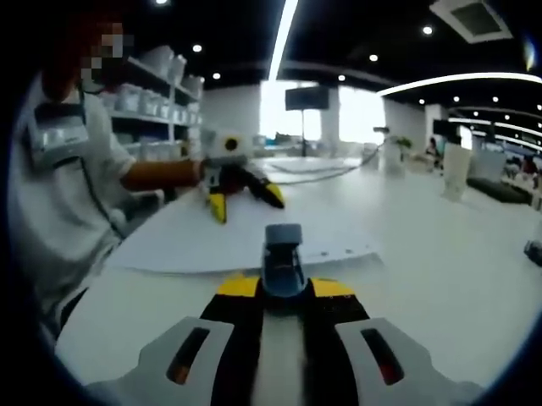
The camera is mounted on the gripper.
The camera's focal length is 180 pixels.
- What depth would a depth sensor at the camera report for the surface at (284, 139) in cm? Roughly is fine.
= 348
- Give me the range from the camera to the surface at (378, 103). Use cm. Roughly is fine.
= 424
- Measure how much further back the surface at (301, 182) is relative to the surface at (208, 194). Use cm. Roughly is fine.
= 18
